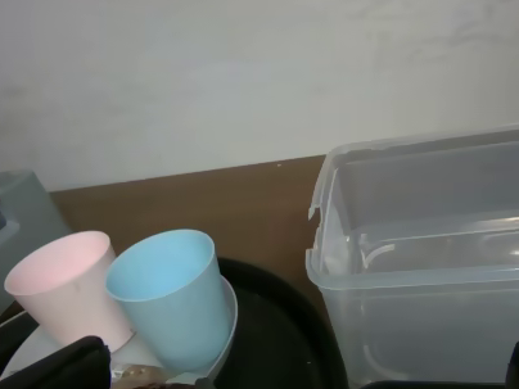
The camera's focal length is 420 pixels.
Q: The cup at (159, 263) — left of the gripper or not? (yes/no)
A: Yes.
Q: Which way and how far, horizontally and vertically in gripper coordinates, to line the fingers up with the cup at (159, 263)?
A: It's 0.111 meters left and 0.098 meters down.
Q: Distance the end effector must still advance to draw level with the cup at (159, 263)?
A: Around 0.194 meters forward.
